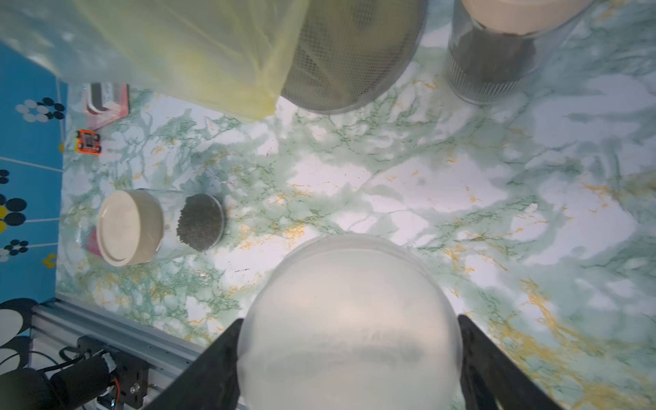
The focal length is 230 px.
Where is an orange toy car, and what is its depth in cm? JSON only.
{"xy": [87, 137], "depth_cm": 43.9}
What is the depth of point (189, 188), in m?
0.366
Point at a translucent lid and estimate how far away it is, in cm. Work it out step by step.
Pixel: (349, 338)
Edges: (244, 322), (456, 322)
Size in pixels = 456 - 244 = 212 px
Physical size ≈ 7.5 cm
Distance = focal length × physical size / size in pixels = 230 × 7.5 / 212 = 8.1 cm
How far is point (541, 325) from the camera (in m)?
0.215
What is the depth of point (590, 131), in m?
0.210
